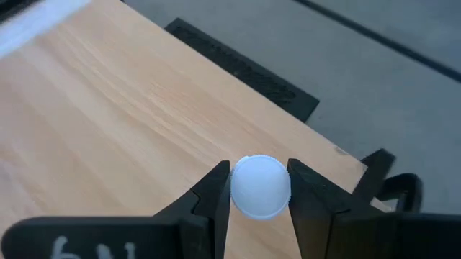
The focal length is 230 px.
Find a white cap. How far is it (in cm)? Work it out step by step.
Pixel: (260, 180)
Opposite edges: (260, 155), (260, 219)
Size in the image = 219 − 155 = 64 px
Physical size ≈ 2.7 cm
Distance from the camera = focal length × physical size / size in the image = 230 × 2.7 / 64 = 9.7 cm
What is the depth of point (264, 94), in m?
0.72
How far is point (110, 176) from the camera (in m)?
0.19
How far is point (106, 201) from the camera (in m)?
0.18
